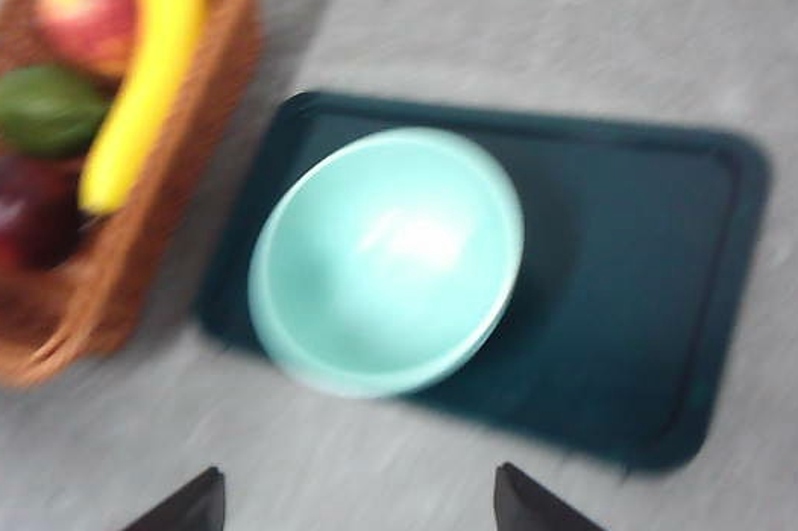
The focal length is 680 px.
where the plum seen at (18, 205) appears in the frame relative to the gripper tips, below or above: Above.
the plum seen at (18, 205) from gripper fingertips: 14 inches.
